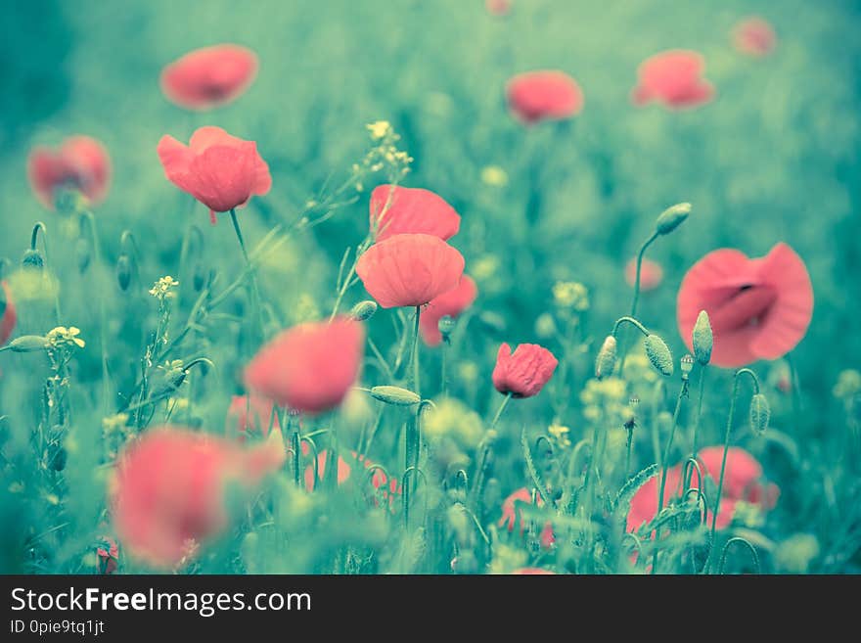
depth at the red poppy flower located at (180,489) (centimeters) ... 43.0
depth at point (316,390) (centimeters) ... 44.0
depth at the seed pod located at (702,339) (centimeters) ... 52.8
